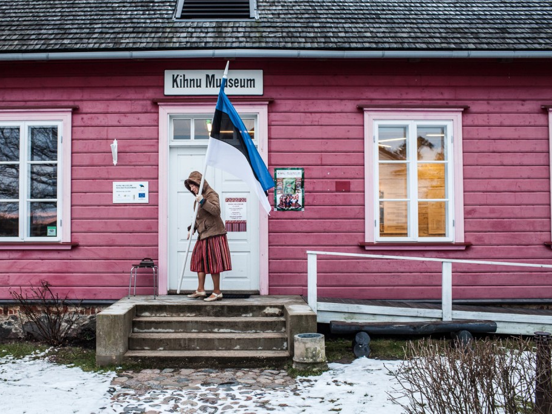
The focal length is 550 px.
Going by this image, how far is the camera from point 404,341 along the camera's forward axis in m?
7.36

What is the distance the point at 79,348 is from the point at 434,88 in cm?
614

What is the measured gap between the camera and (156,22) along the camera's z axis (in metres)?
8.16

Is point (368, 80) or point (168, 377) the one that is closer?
point (168, 377)

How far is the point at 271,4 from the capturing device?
8.67 meters

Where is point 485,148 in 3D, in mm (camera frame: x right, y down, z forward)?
(3051, -858, 8115)

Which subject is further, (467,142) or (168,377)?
(467,142)

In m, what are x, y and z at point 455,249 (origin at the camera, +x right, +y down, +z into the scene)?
(2.59, 0.61, 8.00)

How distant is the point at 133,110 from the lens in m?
7.93

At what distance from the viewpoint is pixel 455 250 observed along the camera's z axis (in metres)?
8.01

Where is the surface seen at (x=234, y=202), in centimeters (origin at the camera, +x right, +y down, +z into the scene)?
(-60, -7, 805)

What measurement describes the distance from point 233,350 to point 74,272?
9.30 feet

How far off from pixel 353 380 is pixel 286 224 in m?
2.73

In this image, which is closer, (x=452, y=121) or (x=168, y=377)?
(x=168, y=377)

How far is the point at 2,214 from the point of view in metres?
7.88

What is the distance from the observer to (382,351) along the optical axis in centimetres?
691

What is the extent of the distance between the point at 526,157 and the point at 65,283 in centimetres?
692

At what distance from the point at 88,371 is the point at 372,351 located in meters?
3.40

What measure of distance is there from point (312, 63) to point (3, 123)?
4.57 m

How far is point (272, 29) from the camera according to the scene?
803 centimetres

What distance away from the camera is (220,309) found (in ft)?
22.8
